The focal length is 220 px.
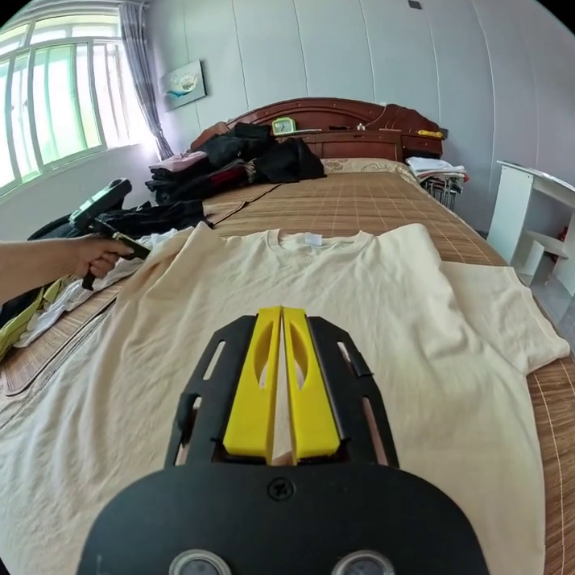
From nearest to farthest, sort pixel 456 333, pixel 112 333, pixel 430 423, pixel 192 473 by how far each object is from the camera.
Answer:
1. pixel 192 473
2. pixel 430 423
3. pixel 456 333
4. pixel 112 333

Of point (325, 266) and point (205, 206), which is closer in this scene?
point (325, 266)

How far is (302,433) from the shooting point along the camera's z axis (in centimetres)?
5.7

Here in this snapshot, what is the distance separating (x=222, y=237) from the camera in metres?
0.575

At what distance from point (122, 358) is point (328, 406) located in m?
0.297

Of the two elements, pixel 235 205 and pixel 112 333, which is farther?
pixel 235 205

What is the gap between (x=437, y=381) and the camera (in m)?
0.175

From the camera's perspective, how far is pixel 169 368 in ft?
0.738

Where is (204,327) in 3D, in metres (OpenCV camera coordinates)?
(-0.109, 0.050, 0.279)

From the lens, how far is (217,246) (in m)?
0.500

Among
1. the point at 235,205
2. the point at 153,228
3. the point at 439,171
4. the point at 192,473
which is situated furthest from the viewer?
the point at 439,171

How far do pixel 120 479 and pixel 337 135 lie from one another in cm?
211.3

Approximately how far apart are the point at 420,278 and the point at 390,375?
0.632ft

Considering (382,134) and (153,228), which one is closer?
(153,228)

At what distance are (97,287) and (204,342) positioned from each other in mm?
419

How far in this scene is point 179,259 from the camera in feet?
1.414

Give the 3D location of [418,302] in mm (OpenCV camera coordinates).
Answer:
(180, 16, 278)

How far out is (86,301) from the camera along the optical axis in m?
0.414

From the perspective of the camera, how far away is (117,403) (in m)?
0.184

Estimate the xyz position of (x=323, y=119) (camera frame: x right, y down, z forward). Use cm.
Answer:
(30.5, -146.8, 165.6)

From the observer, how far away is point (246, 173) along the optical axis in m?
1.454

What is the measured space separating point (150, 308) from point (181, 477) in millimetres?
349

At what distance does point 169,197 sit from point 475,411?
142.2 centimetres
